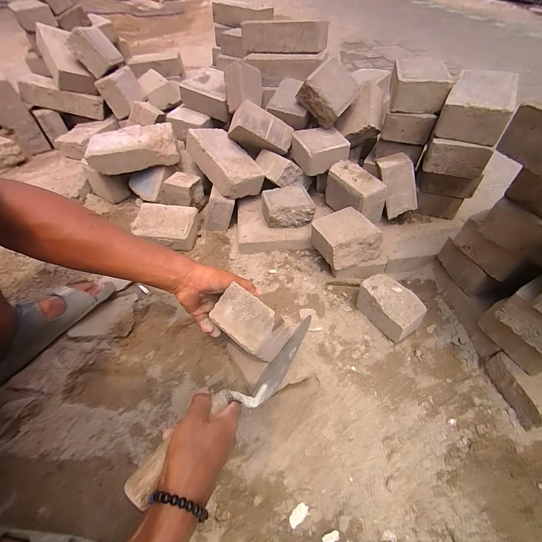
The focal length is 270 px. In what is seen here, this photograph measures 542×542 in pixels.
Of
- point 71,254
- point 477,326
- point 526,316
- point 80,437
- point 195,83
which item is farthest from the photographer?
point 195,83

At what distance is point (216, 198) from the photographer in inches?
25.34

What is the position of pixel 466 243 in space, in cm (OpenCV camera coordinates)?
(33.7, -4.8, 47.2)

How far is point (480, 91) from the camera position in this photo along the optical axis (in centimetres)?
49.6

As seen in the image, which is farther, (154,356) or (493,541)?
(154,356)

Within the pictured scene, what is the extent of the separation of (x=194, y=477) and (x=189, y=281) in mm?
222

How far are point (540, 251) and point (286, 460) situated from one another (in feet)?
1.51

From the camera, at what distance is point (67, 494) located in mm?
371

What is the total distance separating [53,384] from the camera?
0.45 m

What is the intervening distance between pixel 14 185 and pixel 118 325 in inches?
11.70

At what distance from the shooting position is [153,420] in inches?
17.01

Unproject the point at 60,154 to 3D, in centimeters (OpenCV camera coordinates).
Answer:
(-66.6, -37.0, 86.5)

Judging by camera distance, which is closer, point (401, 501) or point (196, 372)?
point (401, 501)

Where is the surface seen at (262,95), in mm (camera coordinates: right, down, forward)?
(-24, -492, 766)

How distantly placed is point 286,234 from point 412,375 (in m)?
0.38

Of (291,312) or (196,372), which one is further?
(291,312)

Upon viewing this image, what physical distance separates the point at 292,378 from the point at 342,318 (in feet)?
0.58

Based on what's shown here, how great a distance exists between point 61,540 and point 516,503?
0.58 metres

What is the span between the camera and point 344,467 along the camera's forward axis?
39.9 cm

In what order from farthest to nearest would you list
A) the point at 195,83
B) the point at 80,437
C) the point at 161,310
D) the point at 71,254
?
the point at 195,83 → the point at 161,310 → the point at 80,437 → the point at 71,254

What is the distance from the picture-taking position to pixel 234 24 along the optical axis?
3.169 ft

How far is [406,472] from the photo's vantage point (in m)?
0.39

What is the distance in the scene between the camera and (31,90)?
2.539 ft
